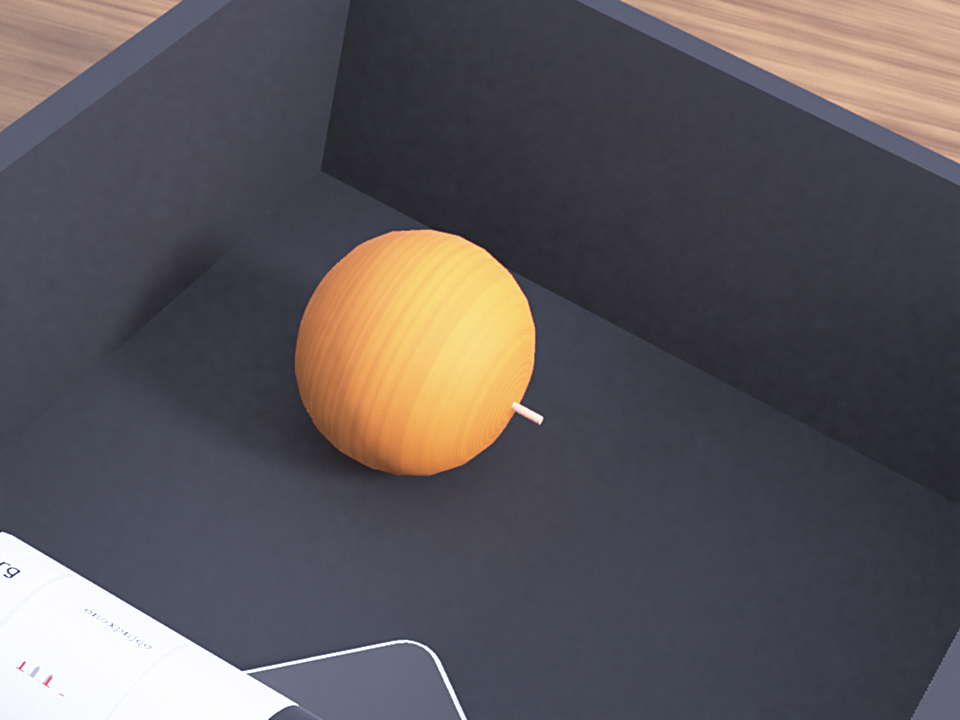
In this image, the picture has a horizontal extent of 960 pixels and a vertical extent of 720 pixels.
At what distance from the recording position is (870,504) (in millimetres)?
722

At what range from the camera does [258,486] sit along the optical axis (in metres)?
0.68

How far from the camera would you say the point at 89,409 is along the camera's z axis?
68.7 cm

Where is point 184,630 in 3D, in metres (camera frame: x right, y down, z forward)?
(-0.087, 0.079, 0.631)

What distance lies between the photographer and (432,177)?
768 millimetres

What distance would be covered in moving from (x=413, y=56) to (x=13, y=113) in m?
0.16

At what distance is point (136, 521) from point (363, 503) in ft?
0.24

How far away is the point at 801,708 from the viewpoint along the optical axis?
65.4 cm

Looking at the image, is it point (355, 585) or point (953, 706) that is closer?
point (953, 706)

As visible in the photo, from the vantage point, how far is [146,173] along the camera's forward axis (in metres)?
0.67

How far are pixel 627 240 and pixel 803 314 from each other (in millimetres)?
66

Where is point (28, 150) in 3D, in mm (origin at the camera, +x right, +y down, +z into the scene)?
(-124, -58, 592)

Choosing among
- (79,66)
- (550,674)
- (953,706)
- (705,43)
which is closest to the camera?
(953,706)

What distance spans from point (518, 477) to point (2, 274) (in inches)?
7.23

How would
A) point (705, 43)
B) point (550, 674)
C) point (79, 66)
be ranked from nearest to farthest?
point (550, 674) < point (705, 43) < point (79, 66)

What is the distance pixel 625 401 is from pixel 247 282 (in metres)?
0.14

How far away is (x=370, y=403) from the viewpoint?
2.114 ft

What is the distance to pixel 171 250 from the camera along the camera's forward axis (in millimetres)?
709

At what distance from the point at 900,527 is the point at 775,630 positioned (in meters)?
0.07

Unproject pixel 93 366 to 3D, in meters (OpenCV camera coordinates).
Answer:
(-0.125, 0.002, 0.698)

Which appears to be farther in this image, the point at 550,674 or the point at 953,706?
the point at 550,674

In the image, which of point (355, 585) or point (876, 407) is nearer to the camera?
point (355, 585)

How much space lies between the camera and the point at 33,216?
61.3 cm
